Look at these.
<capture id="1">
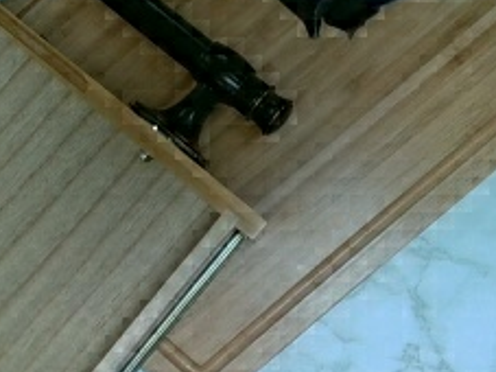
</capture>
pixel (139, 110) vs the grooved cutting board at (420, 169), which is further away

the grooved cutting board at (420, 169)

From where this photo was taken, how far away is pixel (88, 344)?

419 mm

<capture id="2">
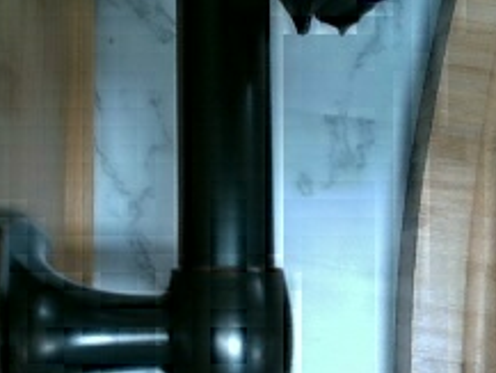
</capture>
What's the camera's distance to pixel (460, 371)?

208 mm

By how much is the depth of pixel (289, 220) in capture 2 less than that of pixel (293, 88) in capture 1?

213 mm

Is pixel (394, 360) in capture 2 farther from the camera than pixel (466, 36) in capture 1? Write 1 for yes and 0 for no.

0

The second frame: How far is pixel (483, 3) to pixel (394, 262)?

82 mm

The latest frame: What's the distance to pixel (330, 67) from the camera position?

223 mm

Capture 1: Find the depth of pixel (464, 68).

430 mm

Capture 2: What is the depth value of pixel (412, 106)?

223 mm

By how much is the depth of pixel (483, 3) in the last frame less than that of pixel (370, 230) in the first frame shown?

209 mm

